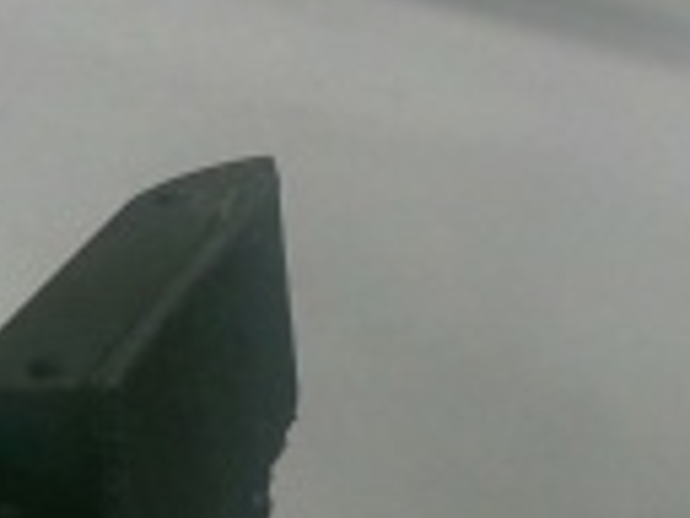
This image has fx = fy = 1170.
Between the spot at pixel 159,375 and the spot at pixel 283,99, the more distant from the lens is the spot at pixel 283,99.
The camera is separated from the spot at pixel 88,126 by 16.5 centimeters.
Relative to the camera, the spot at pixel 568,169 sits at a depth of 15.6 centimeters.
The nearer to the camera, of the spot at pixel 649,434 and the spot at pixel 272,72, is the spot at pixel 649,434.
